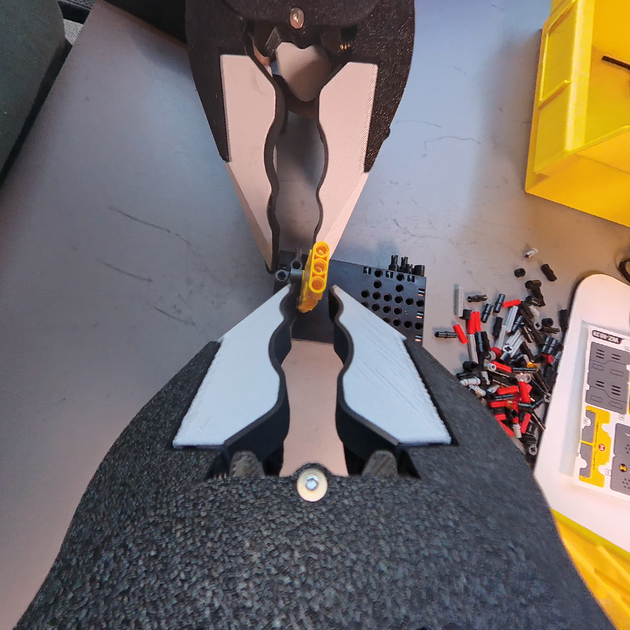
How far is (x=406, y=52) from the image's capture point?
11.1 centimetres

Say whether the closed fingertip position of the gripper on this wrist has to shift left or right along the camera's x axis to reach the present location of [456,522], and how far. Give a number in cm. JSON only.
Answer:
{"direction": "right", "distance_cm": 2.5}

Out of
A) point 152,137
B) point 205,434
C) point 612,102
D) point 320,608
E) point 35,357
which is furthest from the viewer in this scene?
point 612,102

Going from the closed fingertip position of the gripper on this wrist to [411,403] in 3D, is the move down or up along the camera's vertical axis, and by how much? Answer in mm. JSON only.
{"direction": "down", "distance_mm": 39}

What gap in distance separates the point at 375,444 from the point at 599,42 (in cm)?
45.3

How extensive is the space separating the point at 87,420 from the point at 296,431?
0.13 metres

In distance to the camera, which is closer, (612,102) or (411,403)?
(411,403)

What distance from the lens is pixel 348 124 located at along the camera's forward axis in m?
0.12

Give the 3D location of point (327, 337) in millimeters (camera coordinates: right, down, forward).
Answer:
(8, 14, 172)

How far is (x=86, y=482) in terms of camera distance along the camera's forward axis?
0.527 ft

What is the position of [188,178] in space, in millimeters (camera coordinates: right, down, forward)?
(-92, -99, 192)

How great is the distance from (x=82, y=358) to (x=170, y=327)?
0.05 m

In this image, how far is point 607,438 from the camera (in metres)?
0.21

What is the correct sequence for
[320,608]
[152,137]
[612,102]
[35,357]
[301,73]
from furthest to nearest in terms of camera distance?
[612,102]
[152,137]
[35,357]
[301,73]
[320,608]

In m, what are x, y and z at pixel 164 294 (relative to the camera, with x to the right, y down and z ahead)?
(-0.103, -0.014, 0.181)

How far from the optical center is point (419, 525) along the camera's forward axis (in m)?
0.05

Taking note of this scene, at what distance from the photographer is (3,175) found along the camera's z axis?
0.567ft

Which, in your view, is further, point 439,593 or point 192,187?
point 192,187

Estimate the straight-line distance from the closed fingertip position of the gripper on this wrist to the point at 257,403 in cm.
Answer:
9.0

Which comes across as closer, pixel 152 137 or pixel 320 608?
pixel 320 608

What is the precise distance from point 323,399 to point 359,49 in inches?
7.46

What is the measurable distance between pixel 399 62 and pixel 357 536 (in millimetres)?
162

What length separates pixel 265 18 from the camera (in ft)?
0.35

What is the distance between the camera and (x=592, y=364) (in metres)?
0.22

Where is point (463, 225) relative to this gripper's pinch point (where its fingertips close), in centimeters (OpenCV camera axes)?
(12.6, -6.2, 7.3)

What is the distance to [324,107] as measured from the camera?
12.1 centimetres

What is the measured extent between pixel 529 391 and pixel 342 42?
26.0 centimetres
